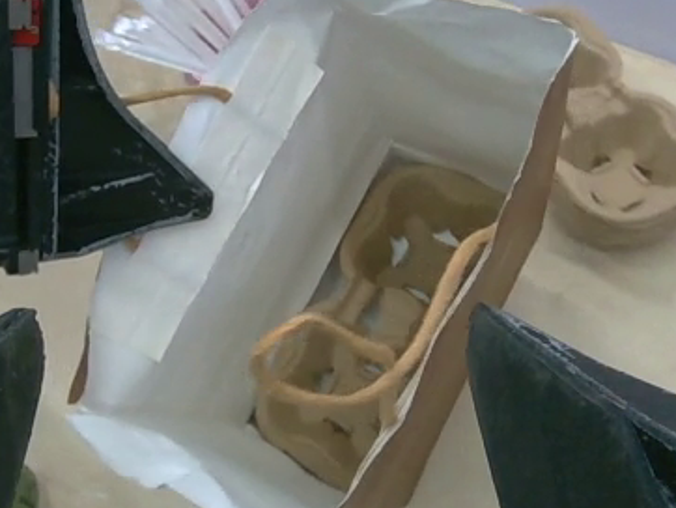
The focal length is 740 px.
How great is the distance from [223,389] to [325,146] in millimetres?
129

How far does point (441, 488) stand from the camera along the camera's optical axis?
0.50m

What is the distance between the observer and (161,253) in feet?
0.99

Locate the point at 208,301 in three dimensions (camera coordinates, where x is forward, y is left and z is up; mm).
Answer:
(314, 56, -20)

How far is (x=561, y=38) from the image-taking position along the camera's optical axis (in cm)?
29.8

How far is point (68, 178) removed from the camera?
255 mm

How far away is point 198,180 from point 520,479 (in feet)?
0.68

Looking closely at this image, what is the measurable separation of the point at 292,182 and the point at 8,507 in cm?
23.5

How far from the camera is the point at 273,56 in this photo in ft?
1.05

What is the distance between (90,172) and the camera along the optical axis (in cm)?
26.1

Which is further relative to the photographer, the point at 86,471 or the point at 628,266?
the point at 628,266

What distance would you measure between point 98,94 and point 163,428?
13.5 cm

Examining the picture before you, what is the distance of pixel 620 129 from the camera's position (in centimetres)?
57.1

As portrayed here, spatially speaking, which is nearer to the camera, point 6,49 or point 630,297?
point 6,49

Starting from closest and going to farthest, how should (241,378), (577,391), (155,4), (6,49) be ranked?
(577,391) → (6,49) → (241,378) → (155,4)

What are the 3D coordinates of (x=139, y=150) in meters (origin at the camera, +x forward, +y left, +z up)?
(0.271, 0.075, 0.039)

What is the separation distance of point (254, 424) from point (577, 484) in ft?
1.01

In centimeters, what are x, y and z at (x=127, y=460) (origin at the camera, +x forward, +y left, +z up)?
(26.8, 7.8, -7.7)

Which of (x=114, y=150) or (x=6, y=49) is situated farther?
(x=114, y=150)

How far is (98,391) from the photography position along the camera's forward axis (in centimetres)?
29.0

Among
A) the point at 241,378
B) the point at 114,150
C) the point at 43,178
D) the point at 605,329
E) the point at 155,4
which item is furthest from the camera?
the point at 605,329

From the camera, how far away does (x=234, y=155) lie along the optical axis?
31.3cm

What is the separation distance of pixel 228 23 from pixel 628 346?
0.37 metres
